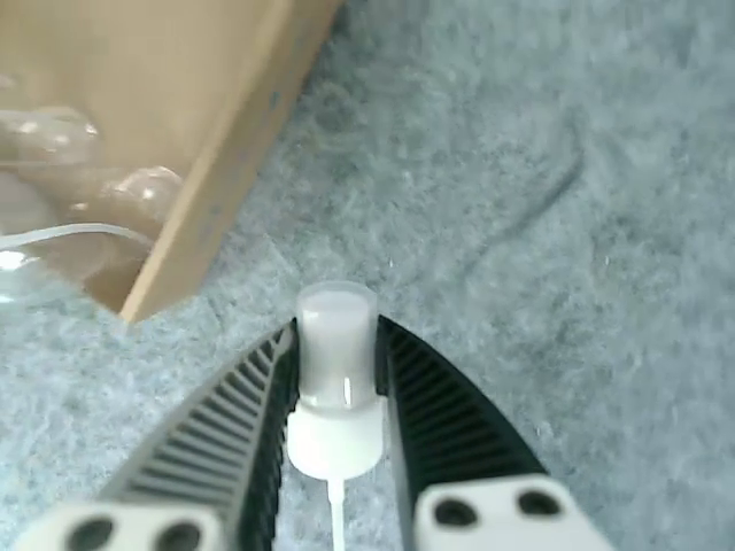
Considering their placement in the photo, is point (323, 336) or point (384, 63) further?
point (384, 63)

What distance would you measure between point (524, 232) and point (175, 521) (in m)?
0.166

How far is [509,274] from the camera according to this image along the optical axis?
20.8 centimetres

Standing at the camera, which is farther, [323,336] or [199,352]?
[199,352]

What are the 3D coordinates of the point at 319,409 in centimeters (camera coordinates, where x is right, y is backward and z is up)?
(-1.2, -13.3, -3.3)

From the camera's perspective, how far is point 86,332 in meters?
0.239

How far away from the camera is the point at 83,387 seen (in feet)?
0.807

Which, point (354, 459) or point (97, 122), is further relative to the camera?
point (97, 122)

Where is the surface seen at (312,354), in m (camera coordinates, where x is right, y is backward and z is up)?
(-0.013, -0.130, -0.018)

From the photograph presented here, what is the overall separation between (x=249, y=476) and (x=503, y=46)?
0.170 m

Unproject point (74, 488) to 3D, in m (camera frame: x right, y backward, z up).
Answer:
(-0.147, -0.260, -0.104)

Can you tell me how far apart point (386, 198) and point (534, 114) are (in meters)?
0.063

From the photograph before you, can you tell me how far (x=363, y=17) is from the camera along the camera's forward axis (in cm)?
19.1

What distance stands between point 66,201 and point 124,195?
0.089 feet

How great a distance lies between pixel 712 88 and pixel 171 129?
8.10 inches

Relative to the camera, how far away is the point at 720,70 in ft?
0.591

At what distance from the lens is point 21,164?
0.739 feet

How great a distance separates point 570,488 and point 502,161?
0.473ft

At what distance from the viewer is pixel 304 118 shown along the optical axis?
203mm

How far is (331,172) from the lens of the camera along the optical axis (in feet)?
0.678

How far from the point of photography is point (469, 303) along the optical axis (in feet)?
0.697
